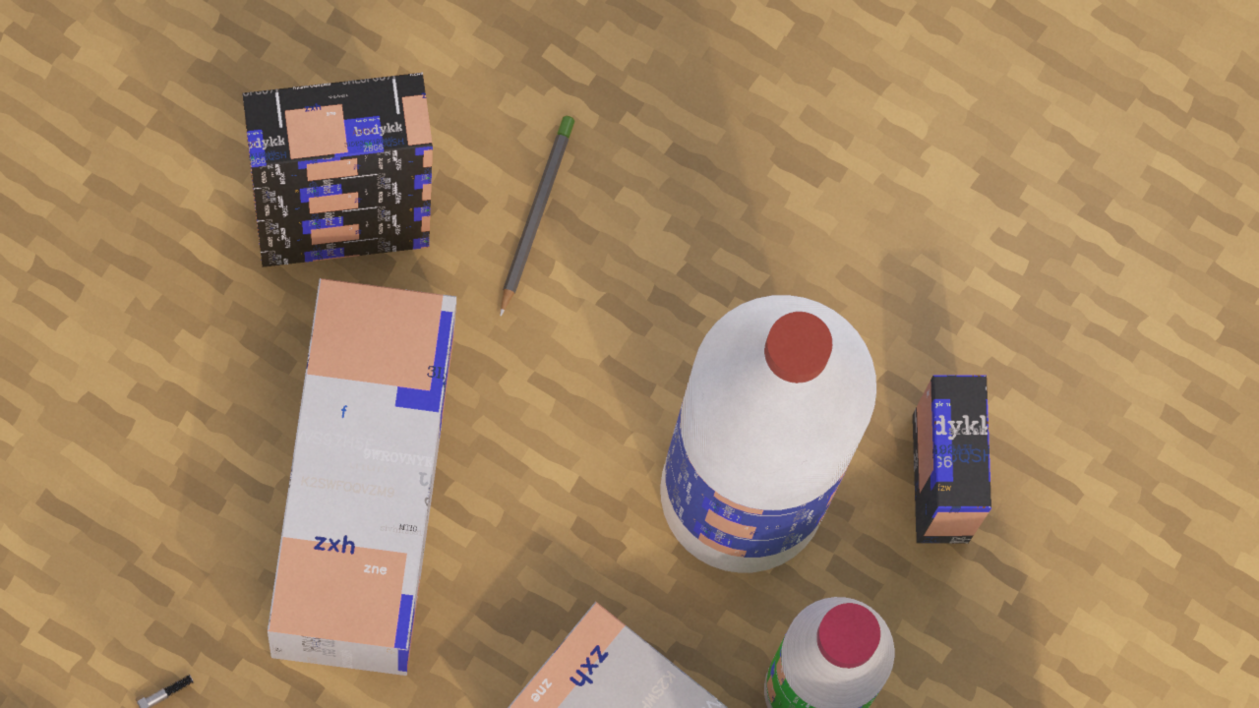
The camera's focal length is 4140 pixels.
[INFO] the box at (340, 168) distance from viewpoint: 2.05 metres
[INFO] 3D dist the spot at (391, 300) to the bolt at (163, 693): 0.24 metres
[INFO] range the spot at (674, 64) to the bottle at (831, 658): 0.39 metres
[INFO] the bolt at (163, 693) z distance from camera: 2.14 metres
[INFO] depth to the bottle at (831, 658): 2.01 metres
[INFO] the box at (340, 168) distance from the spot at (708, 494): 0.24 metres
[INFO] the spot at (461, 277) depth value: 2.21 metres
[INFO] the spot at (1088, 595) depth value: 2.18 metres
